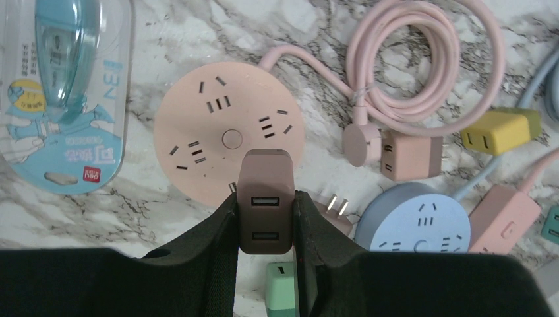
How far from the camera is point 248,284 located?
10.81 inches

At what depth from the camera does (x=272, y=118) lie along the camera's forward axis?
209mm

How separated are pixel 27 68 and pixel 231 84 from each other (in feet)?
0.46

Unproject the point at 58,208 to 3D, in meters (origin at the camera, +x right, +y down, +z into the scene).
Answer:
(-0.176, 0.037, 0.223)

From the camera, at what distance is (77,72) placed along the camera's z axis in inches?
7.52

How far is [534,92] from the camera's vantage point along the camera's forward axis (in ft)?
0.93

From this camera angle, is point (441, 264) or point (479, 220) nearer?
point (441, 264)

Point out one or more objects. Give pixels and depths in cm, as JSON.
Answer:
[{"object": "brownish-pink USB charger plug", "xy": [265, 173], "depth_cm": 12.8}, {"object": "round pink socket", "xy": [217, 125], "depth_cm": 20.3}]

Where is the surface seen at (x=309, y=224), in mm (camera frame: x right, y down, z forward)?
(9, 21, 97)

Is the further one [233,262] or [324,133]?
[324,133]

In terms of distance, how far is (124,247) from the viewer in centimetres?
24.2

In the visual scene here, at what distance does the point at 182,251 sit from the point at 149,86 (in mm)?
178

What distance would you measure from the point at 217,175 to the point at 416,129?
159 millimetres

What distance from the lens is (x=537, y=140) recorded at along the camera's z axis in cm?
30.0

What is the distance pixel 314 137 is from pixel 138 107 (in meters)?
0.14

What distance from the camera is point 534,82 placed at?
0.897ft

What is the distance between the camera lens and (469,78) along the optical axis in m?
0.27

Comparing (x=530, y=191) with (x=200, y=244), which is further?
(x=530, y=191)
